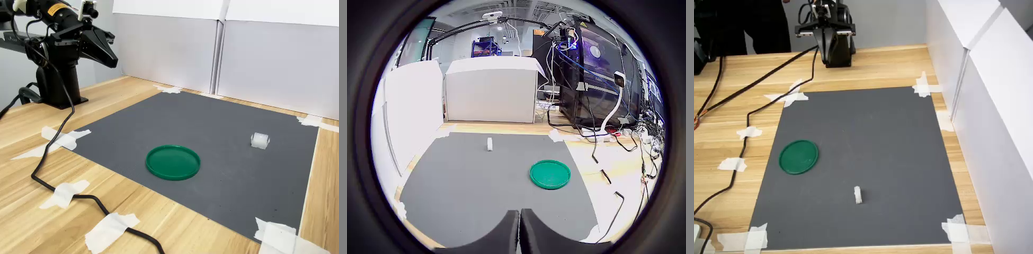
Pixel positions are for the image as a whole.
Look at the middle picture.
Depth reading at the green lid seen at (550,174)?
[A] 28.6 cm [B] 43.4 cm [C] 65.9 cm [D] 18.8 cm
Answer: A
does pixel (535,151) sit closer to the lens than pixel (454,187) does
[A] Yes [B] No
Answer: B
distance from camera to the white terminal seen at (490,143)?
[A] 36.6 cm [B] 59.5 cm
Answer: A
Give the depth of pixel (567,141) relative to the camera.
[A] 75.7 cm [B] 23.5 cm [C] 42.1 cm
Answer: C
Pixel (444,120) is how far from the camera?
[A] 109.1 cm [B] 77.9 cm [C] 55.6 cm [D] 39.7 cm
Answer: C
